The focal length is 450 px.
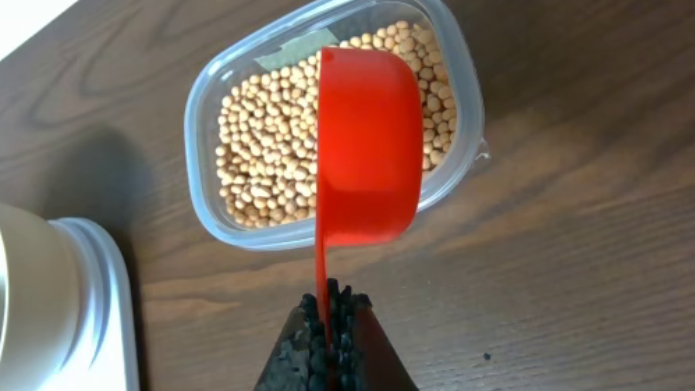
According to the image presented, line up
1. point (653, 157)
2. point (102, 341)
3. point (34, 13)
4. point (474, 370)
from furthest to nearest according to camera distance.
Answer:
1. point (34, 13)
2. point (102, 341)
3. point (474, 370)
4. point (653, 157)

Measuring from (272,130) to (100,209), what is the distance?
0.229 metres

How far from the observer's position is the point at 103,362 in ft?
1.089

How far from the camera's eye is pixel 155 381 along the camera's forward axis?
1.110 feet

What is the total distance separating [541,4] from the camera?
25.5 cm

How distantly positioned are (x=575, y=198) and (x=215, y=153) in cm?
19.6

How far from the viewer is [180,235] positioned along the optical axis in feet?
1.134

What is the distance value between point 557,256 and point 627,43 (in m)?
0.114

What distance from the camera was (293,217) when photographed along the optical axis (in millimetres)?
239

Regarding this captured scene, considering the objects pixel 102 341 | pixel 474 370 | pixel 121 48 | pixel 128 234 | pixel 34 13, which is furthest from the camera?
pixel 34 13

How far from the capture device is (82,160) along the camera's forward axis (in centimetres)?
41.1

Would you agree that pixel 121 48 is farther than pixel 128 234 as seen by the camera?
Yes

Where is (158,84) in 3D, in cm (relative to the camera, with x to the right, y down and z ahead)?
(-16.5, -9.7, 38.0)

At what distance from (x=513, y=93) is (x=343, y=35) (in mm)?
100

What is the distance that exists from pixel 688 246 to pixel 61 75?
52.9 cm

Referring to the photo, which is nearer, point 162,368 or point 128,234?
point 162,368

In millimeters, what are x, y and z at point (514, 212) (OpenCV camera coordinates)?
(88, 9, 247)

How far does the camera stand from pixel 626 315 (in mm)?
221

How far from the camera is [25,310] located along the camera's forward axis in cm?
27.2

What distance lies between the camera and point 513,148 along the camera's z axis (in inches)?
9.91

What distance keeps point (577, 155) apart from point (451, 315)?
10.7 centimetres

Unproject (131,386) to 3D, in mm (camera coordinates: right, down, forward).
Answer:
(-159, 141, 327)
